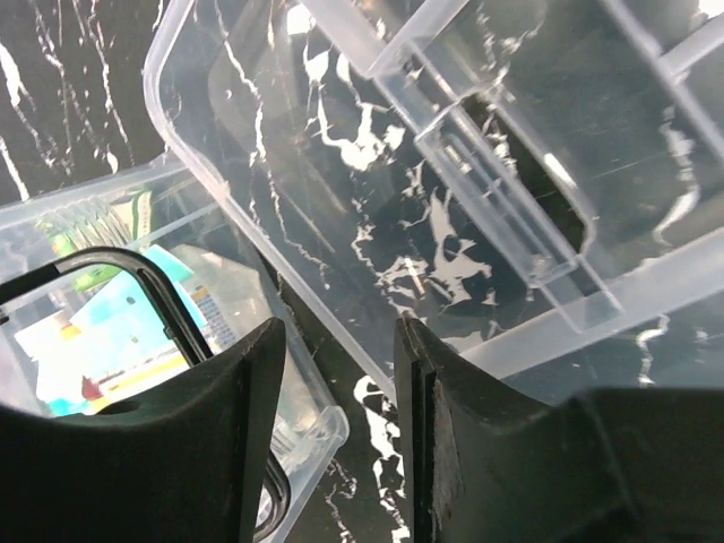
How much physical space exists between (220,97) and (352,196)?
2.49 inches

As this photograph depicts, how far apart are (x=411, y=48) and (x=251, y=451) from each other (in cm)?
11.8

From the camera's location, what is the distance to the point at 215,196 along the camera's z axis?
7.48 inches

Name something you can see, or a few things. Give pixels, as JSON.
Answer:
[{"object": "clear divided plastic tray", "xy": [487, 170]}]

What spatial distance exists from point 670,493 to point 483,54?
0.119 metres

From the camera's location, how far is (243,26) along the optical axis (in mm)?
149

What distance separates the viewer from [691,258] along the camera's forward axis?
4.74 inches

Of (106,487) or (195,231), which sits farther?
(195,231)

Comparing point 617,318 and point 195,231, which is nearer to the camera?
point 617,318

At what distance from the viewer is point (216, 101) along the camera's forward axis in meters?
0.168

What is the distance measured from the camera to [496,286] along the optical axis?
151 mm

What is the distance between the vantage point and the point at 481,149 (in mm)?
133

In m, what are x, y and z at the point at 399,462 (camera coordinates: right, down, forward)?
(0.018, 0.091, 0.215)

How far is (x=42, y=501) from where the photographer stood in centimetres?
4.0

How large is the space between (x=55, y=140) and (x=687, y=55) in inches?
10.25

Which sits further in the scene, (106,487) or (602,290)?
(602,290)

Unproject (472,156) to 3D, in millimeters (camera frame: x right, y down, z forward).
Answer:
(33, -36, 135)

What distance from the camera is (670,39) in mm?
102
